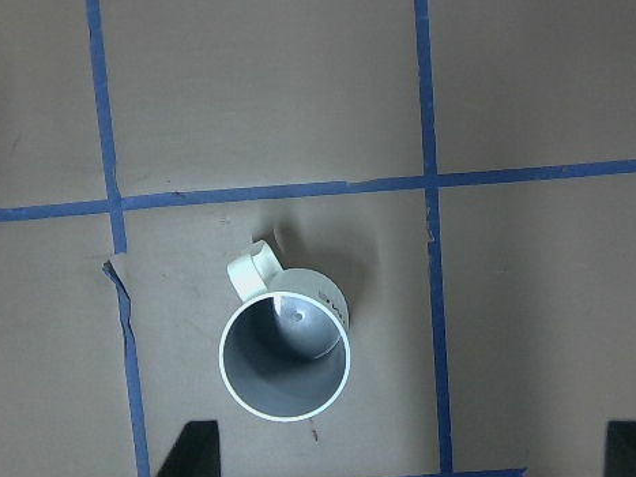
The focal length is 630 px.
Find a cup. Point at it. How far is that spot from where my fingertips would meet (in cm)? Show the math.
Where the fingertips would meet: pixel (407, 435), depth ≈ 16.0 cm
Cup: pixel (283, 346), depth ≈ 48.4 cm
Forward = object depth - fingertip depth = 48.4 - 16.0 = 32.4 cm
Right of the fingertips ≈ -7.1 cm
Down from the fingertips ≈ 5.0 cm
Total distance = sqrt(forward^2 + right^2 + down^2) = sqrt(32.4^2 + (-7.1)^2 + 5.0^2) = 33.5 cm
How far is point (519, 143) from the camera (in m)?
0.474
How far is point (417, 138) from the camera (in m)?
0.473
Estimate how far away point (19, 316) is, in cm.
48.4
